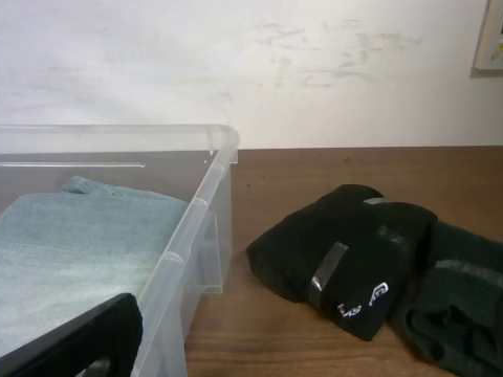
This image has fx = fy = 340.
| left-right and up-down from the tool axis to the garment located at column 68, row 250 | 19.7 cm to the left, then 9.5 cm down. |
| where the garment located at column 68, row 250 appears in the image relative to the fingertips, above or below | Above. |
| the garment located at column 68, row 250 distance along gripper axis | 16.2 cm. |
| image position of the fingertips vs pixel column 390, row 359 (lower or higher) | Higher. |
